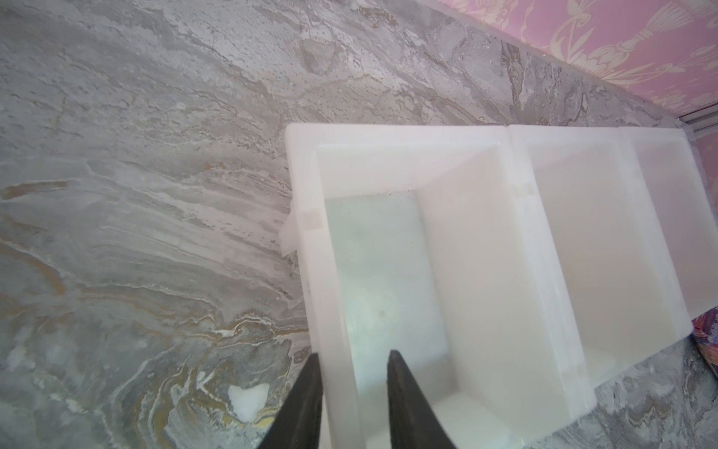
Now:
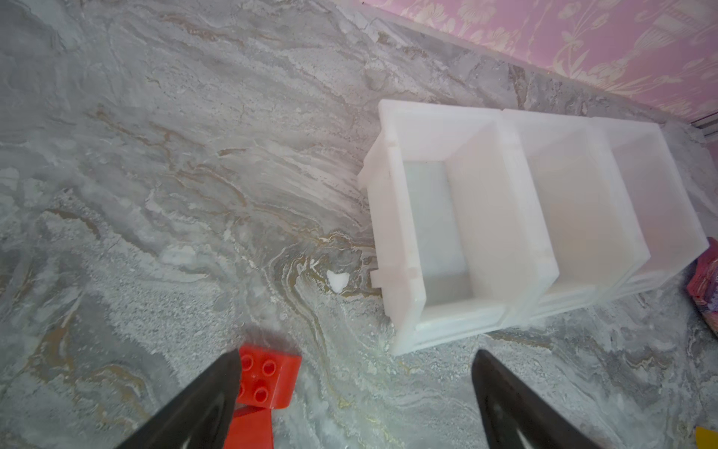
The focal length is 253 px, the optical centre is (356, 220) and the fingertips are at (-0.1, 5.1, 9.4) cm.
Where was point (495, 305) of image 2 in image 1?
[492, 426]
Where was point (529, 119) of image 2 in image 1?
[544, 136]
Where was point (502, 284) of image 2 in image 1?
[504, 396]
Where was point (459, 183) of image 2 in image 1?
[439, 226]
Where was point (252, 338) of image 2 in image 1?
out of view
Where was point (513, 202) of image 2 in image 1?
[526, 278]
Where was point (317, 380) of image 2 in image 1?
out of view
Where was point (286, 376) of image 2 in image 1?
out of view
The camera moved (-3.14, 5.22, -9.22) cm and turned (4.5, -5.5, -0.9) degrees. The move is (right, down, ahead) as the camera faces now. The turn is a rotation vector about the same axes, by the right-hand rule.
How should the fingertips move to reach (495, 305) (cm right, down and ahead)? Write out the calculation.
Match in image 1: (492, 426)
Lens distortion: small
Without the rotation = (492, 426) rotated by (-4.5, 5.5, 0.9) degrees = (533, 479)
Shift in y = 479 - 305 = 174 px
Pixels from centre = 479 - 220 = 259 px
Depth = (focal length × move down - pixels from centre × move ahead) / shift = (253 × 5.22 - 259 × (-9.22)) / 174 = (1320.66 - (-2387.98)) / 174 = 3708.64 / 174 = 21.3 cm
Right of the camera ≈ 11.7 cm
Down from the camera ≈ 6.7 cm
Offset = (right, down, depth) - fingertips = (11.7, 6.7, 21.3) - (-0.1, 5.1, 9.4) = (11.8, 1.6, 11.9) cm
Between the fingers? no
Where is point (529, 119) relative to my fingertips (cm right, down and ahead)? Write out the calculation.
Match in image 1: (544, 136)
Lens distortion: small
Without the rotation = (544, 136) rotated by (-4.5, 5.5, 0.9) degrees = (581, 155)
Shift in x = 581 - 529 = 52 px
Pixels from centre = 581 - 356 = 225 px
Depth = (focal length × move right - pixels from centre × move ahead) / shift = (253 × (-3.14) - 225 × (-9.22)) / 52 = (-794.42 - (-2074.5)) / 52 = 1280.08 / 52 = 24.6 cm
Right of the camera ≈ 16.9 cm
Down from the camera ≈ -9.2 cm
Offset = (right, down, depth) - fingertips = (16.9, -9.2, 24.6) - (-0.1, 5.1, 9.4) = (17.0, -14.3, 15.2) cm
Between the fingers? no
